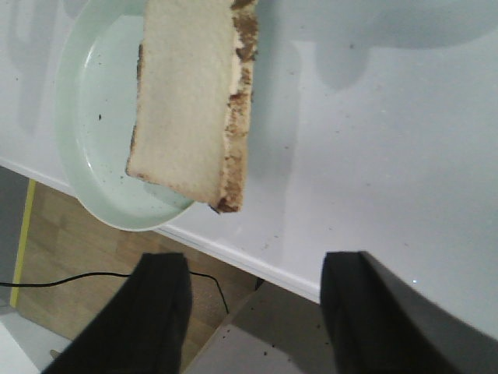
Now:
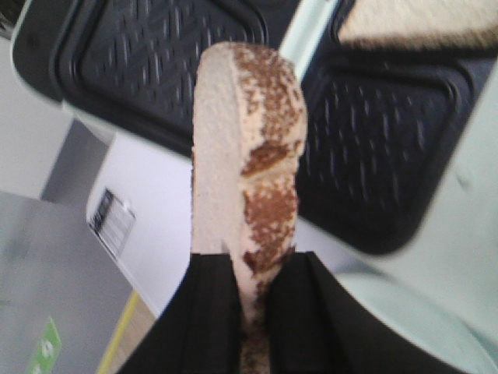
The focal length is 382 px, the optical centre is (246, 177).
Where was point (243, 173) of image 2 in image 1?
moved
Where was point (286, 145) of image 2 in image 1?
moved
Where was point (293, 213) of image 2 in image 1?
moved
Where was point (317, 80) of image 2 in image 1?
out of view
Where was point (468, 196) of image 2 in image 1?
out of view
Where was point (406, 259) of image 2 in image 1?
out of view
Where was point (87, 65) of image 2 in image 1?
out of view
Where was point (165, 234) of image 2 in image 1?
out of view
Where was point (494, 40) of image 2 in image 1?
out of view
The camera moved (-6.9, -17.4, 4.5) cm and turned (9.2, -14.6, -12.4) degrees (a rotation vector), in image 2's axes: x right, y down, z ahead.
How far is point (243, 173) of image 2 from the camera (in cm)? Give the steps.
Match in image 1: it moved, so can't triangulate
Estimated depth ≈ 9.0 cm
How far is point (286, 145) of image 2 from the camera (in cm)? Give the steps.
Match in image 1: it moved, so can't triangulate
Estimated depth ≈ 8.9 cm
